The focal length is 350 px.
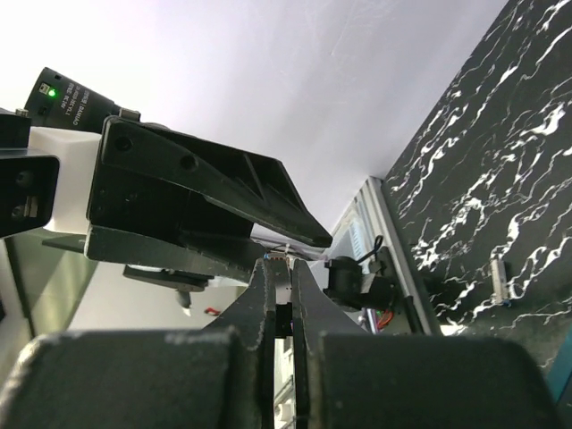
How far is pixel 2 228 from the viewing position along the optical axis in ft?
0.550

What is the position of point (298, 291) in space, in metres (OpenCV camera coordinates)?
(0.003, 0.021, 0.102)

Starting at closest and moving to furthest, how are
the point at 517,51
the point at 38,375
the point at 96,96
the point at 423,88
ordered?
the point at 38,375 → the point at 96,96 → the point at 517,51 → the point at 423,88

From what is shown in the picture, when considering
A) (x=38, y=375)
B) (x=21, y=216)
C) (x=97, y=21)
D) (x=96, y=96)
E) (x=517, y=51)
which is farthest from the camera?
(x=97, y=21)

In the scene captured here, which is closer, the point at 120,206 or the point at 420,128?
the point at 120,206

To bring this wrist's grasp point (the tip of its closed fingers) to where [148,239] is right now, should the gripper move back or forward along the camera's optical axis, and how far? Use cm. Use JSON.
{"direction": "forward", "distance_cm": 4.0}

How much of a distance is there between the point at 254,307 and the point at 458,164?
1.875 ft

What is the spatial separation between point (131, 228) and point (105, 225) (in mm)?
14

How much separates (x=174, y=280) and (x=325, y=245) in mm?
420

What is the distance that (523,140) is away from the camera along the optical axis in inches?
18.21

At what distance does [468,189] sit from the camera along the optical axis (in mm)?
537

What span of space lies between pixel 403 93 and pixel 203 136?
1.397 feet

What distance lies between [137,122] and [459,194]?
0.511 m

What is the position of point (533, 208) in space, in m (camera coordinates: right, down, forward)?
(0.301, -0.012, 0.428)

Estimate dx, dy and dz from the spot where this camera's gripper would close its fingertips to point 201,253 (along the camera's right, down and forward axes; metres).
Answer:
(-0.045, -0.001, 0.037)

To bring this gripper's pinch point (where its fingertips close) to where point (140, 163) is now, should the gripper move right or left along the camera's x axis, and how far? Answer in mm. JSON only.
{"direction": "left", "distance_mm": 73}

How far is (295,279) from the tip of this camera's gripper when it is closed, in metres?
0.036

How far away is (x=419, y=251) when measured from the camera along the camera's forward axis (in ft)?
2.022

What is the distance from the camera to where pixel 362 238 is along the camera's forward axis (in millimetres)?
817

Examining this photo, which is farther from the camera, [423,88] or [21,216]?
[423,88]

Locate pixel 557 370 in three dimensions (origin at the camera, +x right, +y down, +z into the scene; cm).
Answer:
(28.0, 15.9, 36.2)

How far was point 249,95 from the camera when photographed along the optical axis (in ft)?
2.288

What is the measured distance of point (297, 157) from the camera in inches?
31.87

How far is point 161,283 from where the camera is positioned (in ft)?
1.793

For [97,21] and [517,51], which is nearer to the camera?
[517,51]

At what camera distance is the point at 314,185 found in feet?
2.853

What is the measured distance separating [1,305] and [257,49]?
2.942m
